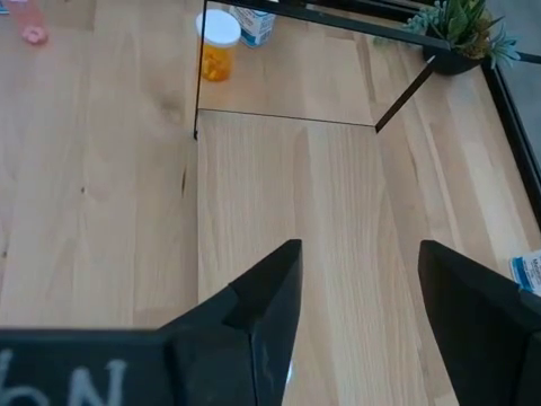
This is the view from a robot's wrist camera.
(1) If the orange bottle at (x=33, y=28) slid sideways at a constant speed, which way, left or right, would get it out of the photo later?
Solution: right
(2) Suppose a sheet of paper hides the photo's left half. Would most of the orange bottle at (x=33, y=28) be hidden?
Solution: yes
